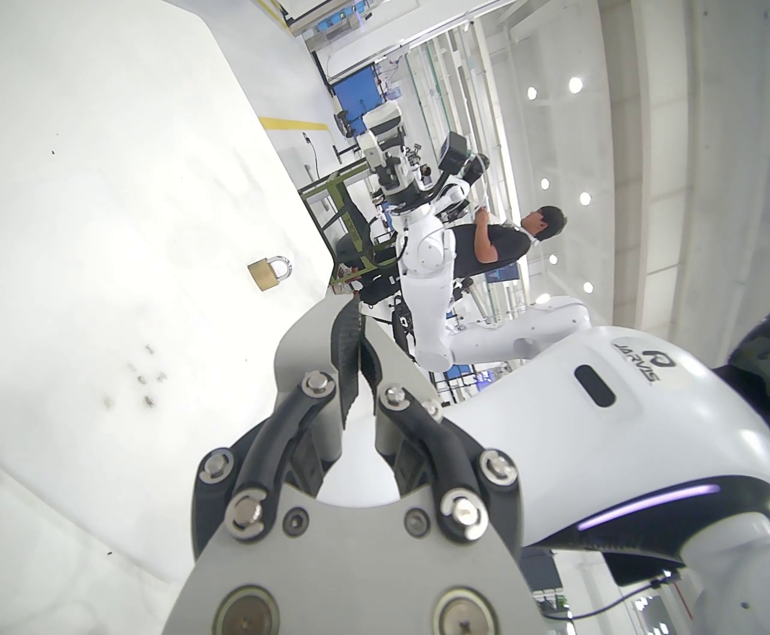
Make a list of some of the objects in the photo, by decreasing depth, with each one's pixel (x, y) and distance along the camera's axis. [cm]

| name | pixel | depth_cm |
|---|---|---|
| blue monitor screen | [358, 93] | 476.2 |
| brass padlock | [261, 272] | 43.4 |

